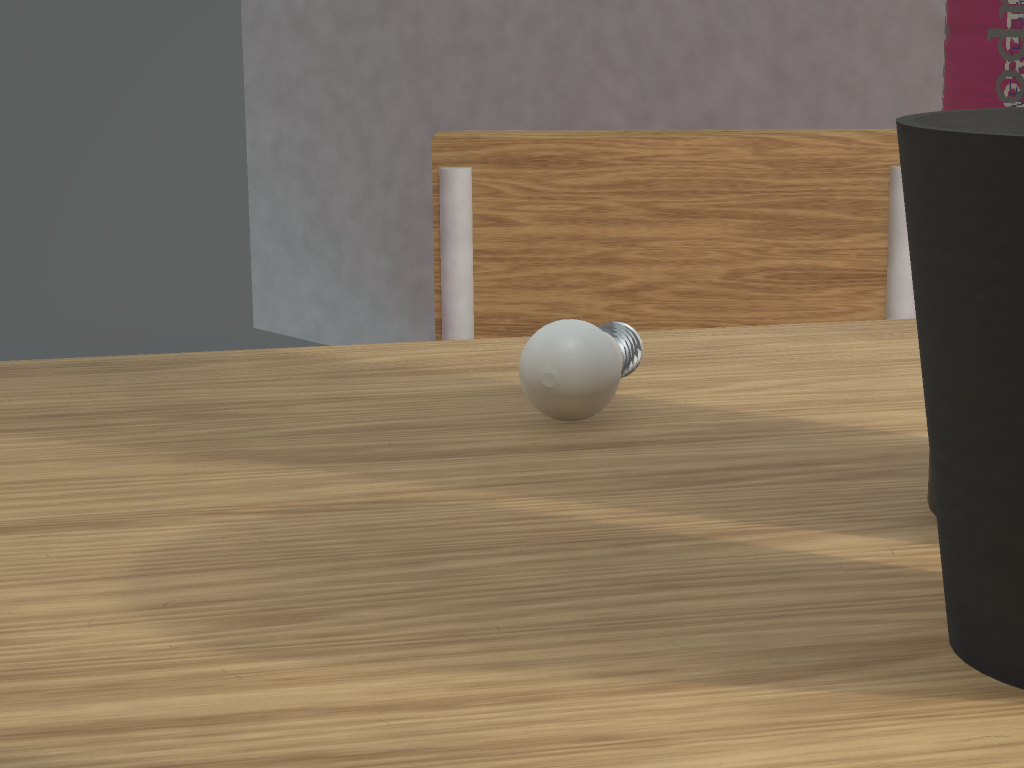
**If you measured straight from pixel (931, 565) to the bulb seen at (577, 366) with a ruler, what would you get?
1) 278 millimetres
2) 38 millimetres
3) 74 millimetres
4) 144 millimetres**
4) 144 millimetres

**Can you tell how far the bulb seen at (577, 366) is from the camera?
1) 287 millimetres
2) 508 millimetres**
2) 508 millimetres

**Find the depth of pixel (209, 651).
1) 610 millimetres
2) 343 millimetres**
2) 343 millimetres

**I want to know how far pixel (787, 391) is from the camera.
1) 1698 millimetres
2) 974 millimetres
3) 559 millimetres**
3) 559 millimetres

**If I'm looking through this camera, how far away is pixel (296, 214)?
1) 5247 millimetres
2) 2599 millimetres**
1) 5247 millimetres

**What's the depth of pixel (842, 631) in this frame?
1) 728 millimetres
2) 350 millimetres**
2) 350 millimetres

